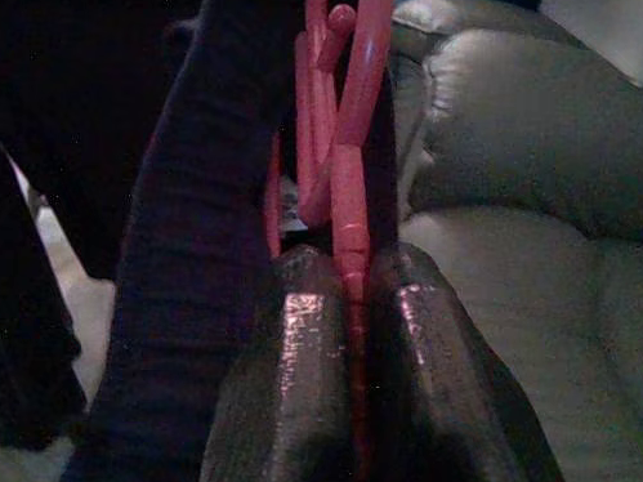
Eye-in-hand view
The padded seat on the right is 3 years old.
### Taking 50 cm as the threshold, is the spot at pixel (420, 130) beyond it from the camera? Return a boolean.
True

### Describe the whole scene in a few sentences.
Two dark gripper fingers reach up from the bottom of a dimly lit view, close to a bent pinkish-red plastic item that looks like a hanger. Dark bluish fabric hangs around it on the left. Behind it on the right is padded, grey-looking upholstery with seams.

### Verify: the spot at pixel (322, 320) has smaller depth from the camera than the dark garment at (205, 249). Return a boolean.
True

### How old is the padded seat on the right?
The padded seat is 3 years old.

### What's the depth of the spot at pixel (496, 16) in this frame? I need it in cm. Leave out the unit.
78.3

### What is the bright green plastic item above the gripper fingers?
It's pinkish-red, not green; it looks like a hanger.

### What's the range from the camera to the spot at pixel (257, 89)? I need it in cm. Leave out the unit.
15.6

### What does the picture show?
A gripper's two dark fingers are next to a pinkish-red plastic hanger-like item and dark fabric, with padded upholstery behind.

